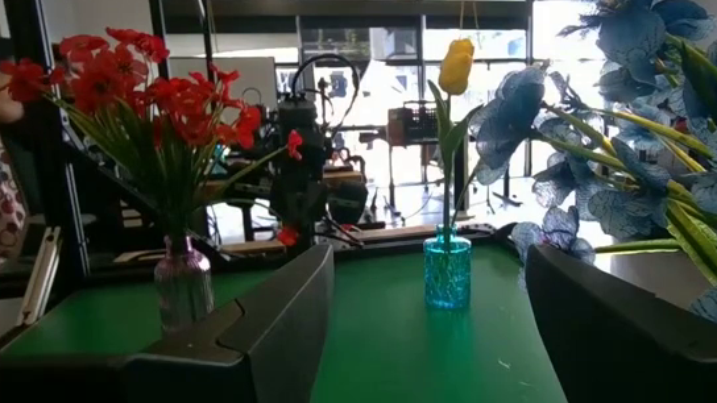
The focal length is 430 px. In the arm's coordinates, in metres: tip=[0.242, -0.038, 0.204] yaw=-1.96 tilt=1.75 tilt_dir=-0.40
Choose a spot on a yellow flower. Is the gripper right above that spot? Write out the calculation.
Yellow flower: at (456, 66)
Spot straight below the gripper: below the picture
Error right in the picture ≈ 0.052 m
Error up in the picture ≈ 0.361 m
Picture right, in the arm's axes = (cos(yaw), sin(yaw)) = (cos(-1.96), sin(-1.96)) = (-0.379, -0.925)
Picture up, in the arm's axes = (-sin(yaw), cos(yaw)) = (0.925, -0.379)
Move = error right × picture right + error up × picture up = 0.052 × (-0.379, -0.925) + 0.361 × (0.925, -0.379) = (0.314, -0.185) m
Target = tip + move = (0.242, -0.038) + (0.314, -0.185) = (0.556, -0.223) m
Distance to move = √(0.314² + (-0.185)²) = 0.364 m
Lined up (within 0.02 m)? 0.364 ≥ 0.02, so no
